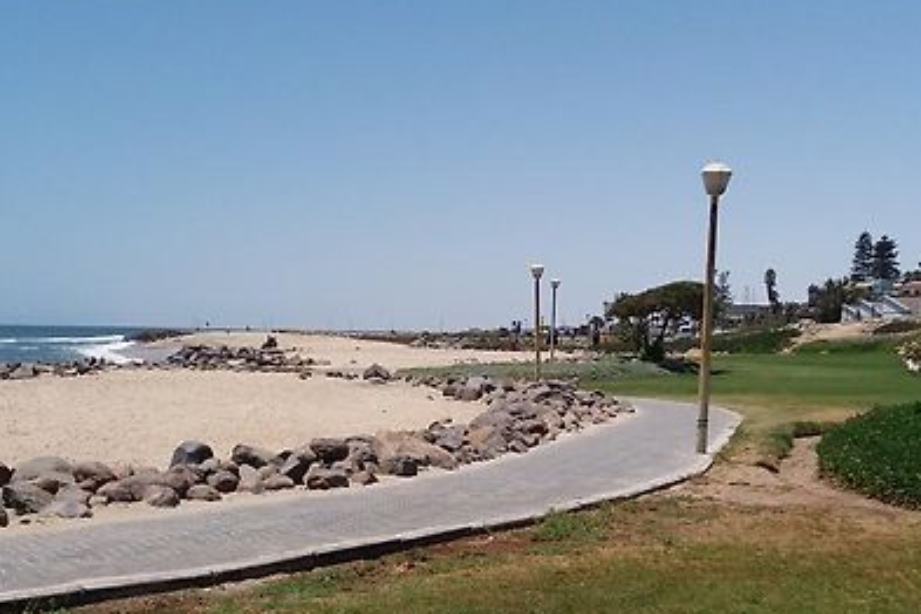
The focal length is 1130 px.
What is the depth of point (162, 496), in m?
11.922
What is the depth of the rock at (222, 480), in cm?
1267.6
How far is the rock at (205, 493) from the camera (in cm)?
1228.1
